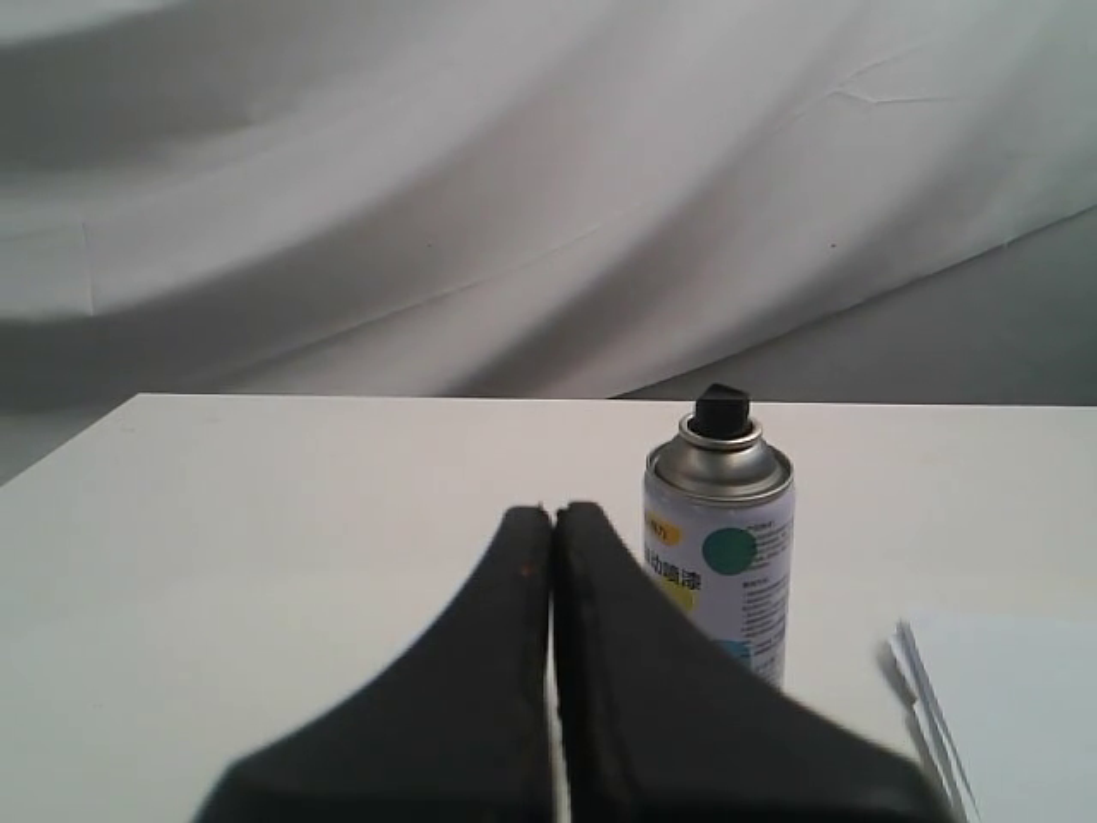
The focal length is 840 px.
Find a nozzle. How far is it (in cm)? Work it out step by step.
Pixel: (720, 410)
Endpoints: (697, 405), (749, 422)
Size in pixels = √((749 - 697)² + (422 - 405)²) = 55 px
True size ≈ 2.0 cm
Depth = focal length × true size / size in pixels = 840 × 2.0 / 55 = 30.5 cm
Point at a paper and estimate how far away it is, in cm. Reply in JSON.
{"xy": [1012, 722], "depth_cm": 37.0}
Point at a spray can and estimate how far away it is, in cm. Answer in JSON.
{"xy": [720, 549], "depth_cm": 29.3}
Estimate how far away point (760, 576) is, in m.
0.295
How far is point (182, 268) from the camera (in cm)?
94.9
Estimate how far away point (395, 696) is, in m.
0.070
